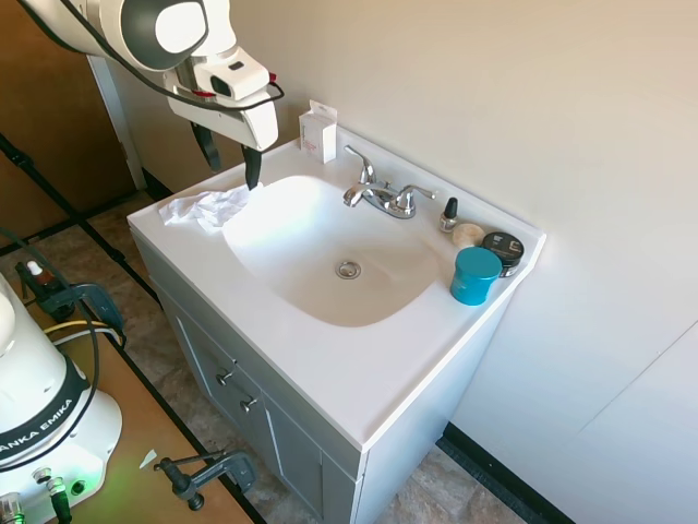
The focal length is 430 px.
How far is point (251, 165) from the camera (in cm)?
66.6
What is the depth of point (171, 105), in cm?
67.2
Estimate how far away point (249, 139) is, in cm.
61.1
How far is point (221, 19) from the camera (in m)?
0.530
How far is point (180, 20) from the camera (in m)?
0.458
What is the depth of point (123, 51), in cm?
45.8
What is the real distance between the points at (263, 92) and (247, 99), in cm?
3.0
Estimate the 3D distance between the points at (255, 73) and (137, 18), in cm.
16.1
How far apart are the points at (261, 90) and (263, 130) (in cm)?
5.3
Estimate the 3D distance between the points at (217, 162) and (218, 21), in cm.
25.1
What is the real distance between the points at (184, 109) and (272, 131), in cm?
16.0
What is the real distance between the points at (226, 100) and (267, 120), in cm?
5.9
